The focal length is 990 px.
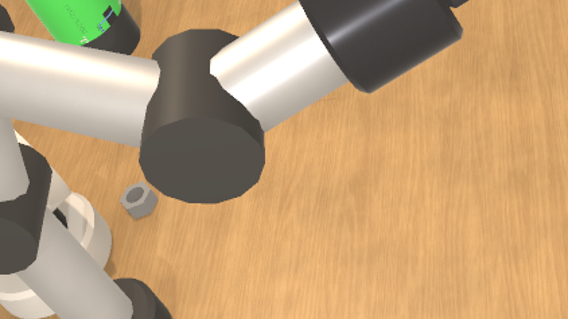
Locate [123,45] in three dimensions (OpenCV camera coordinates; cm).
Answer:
(-15.7, -11.2, 95.4)

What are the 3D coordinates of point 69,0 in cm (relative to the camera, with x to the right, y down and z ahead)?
(-19.9, -14.8, 90.1)

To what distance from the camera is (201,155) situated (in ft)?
1.464

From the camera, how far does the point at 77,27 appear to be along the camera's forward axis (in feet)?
3.022

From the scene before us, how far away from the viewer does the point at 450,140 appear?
2.373ft

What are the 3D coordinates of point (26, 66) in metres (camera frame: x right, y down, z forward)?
(-0.128, -0.046, 0.480)

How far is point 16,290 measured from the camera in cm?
75.1

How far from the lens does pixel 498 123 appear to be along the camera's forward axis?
71.6cm

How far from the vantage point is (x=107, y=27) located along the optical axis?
36.81 inches

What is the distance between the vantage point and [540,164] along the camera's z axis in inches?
26.67

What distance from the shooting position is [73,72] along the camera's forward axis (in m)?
0.472

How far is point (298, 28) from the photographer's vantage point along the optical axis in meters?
0.438
